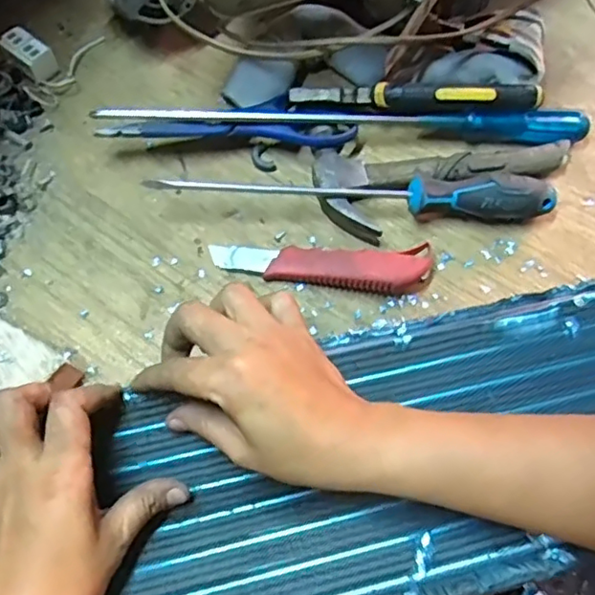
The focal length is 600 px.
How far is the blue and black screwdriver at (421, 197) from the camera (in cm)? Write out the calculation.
Opposite edges: (148, 187), (551, 187)
Real size across the line of sight: about 31.1 cm
Size in the image = 551 - 148 = 403 px
Distance from the camera = focal length * real size / size in the image = 600 * 31.1 / 403 = 46.3 cm
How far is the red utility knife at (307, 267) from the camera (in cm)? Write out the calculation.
Opposite edges: (215, 266), (434, 263)
Real size across the line of sight: about 16.0 cm
Size in the image = sqrt((434 - 215)^2 + (266 - 263)^2) = 219 px
Distance from the camera = focal length * real size / size in the image = 600 * 16.0 / 219 = 43.8 cm
